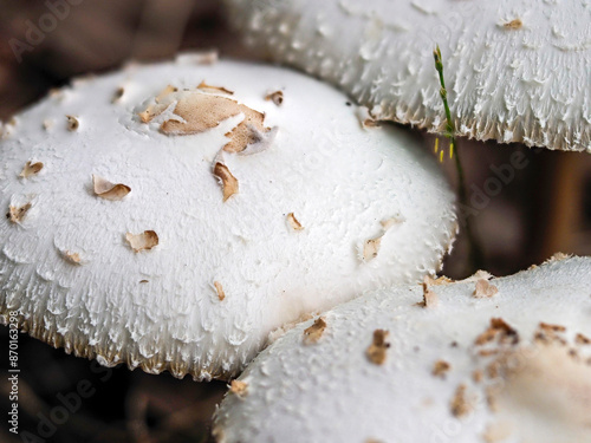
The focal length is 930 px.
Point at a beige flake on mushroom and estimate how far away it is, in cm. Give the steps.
Location: (207, 116)
Edge pixels: (149, 105), (270, 130)
Span in pixels = √((270 − 149)² + (130 − 105)²) = 124 px
True span ≈ 2.4 cm
Distance from the camera = focal length × true span ÷ span in pixels = 930 × 2.4 ÷ 124 = 18.0 cm
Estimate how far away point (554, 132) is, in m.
0.173
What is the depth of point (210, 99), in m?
0.184
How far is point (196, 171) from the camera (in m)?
0.176
